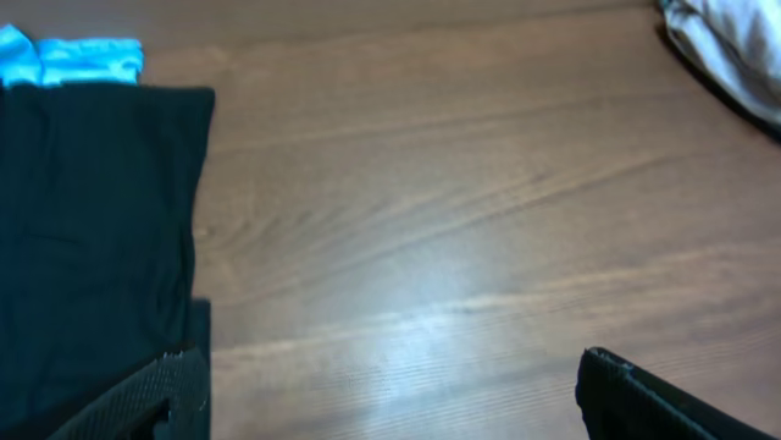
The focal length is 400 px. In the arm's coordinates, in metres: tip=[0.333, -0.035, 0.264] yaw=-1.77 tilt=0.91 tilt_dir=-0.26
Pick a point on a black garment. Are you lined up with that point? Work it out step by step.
Black garment: at (104, 141)
Going straight down, the gripper lands at: (364, 398)
Gap right in the picture: about -0.279 m
Gap up in the picture: about 0.240 m
Picture right, in the arm's axes = (cos(yaw), sin(yaw)) = (cos(-1.77), sin(-1.77)) = (-0.198, -0.980)
Picture up, in the arm's axes = (-sin(yaw), cos(yaw)) = (0.980, -0.198)
Move = gap right * picture right + gap up * picture up = -0.279 * (-0.198, -0.980) + 0.240 * (0.980, -0.198) = (0.290, 0.226) m
Goal = tip + move = (0.333, -0.035) + (0.290, 0.226) = (0.623, 0.191) m
Length of the move = sqrt(0.290^2 + 0.226^2) = 0.368 m
Lined up (within 0.02 m)? 0.368 >= 0.02, so no
